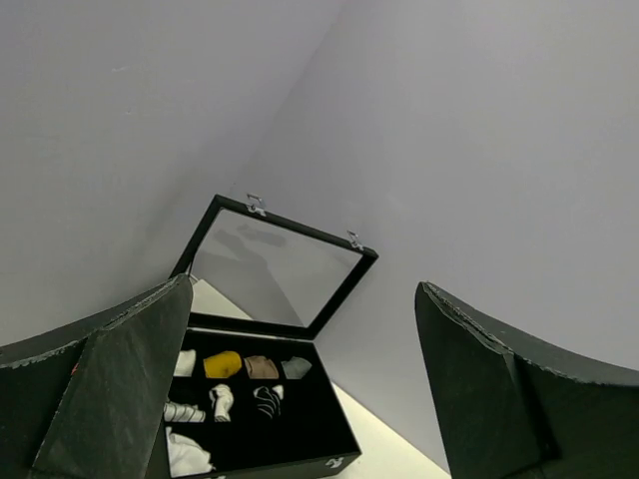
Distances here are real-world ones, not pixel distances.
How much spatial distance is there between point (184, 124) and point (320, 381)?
0.55 meters

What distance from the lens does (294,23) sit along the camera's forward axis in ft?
1.82

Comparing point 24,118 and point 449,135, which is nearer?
point 24,118

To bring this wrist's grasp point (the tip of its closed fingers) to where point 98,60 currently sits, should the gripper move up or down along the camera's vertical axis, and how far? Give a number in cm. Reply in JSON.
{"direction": "up", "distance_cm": 15.9}

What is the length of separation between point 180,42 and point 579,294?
2.432 feet

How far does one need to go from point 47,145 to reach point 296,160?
502 millimetres

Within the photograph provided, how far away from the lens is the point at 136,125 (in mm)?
390

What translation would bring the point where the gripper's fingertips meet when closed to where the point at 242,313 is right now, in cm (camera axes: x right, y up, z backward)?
(-16.6, -14.5, -73.5)

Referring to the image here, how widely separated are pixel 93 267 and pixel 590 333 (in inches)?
32.73

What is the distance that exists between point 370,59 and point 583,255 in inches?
19.83

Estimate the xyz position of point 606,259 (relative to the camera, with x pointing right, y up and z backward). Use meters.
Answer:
(0.495, -0.031, -0.663)

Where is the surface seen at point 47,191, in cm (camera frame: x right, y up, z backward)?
(-23.7, 4.5, -33.9)

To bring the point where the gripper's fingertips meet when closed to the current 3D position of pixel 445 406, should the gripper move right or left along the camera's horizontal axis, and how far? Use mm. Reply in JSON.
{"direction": "right", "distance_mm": 43}

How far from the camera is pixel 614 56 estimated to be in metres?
0.57

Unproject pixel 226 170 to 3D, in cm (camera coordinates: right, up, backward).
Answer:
(-16.7, 13.0, -70.8)

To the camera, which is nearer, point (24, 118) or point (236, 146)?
point (24, 118)

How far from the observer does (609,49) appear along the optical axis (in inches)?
22.44

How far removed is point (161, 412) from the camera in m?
0.12

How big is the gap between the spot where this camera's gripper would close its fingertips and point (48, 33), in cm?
25.3

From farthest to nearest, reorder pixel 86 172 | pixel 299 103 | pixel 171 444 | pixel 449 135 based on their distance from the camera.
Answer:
pixel 299 103 > pixel 449 135 > pixel 171 444 > pixel 86 172

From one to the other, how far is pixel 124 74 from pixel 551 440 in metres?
0.38

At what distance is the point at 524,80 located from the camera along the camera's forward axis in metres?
0.61

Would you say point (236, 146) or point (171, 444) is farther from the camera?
point (236, 146)

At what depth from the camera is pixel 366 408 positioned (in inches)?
35.36

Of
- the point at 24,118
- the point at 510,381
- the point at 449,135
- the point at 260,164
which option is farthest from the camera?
the point at 260,164

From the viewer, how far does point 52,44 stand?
260 millimetres

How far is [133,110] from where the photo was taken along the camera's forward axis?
37.3 cm
